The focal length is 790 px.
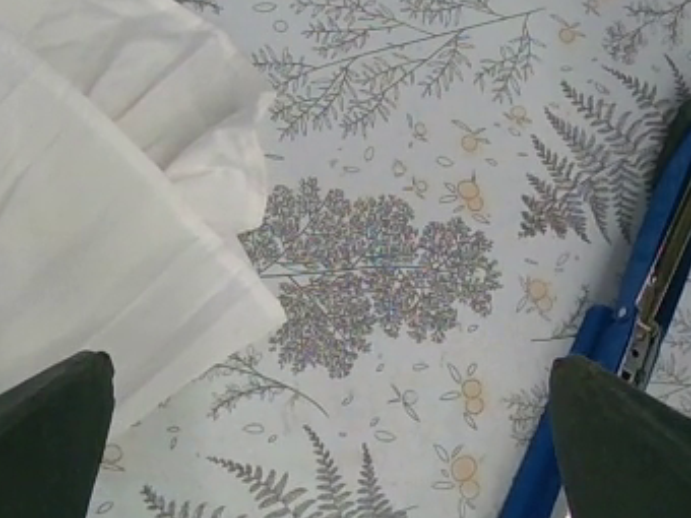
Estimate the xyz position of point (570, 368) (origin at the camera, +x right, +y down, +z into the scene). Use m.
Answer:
(0.039, 0.019, 0.137)

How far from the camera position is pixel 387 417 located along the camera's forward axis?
35.5cm

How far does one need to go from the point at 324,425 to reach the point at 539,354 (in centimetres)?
11.4

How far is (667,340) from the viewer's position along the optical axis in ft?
1.34

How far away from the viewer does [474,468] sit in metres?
0.36

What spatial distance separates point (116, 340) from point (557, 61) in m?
0.27

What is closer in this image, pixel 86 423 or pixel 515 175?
pixel 86 423

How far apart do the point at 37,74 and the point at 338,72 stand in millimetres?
145

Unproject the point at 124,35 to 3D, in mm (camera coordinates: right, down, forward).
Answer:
(-94, -95, 335)

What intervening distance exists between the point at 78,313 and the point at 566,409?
8.29 inches

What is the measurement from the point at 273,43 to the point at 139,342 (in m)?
0.15

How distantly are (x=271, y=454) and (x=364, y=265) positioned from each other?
0.09 m

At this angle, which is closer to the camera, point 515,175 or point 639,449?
point 639,449

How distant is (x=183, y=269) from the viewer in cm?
31.2

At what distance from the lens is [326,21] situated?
0.38 metres

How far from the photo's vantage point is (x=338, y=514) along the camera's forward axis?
341 millimetres

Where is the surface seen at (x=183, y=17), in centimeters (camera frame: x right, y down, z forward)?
(-7.3, -10.8, 35.5)

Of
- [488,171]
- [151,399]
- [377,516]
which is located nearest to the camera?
[151,399]

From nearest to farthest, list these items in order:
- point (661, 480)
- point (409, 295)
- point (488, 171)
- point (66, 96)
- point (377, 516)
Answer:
point (661, 480) → point (66, 96) → point (377, 516) → point (409, 295) → point (488, 171)

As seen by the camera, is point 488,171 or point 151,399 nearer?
point 151,399

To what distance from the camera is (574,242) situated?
1.313 ft

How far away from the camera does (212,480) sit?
1.075 ft

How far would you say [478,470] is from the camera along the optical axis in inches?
14.34
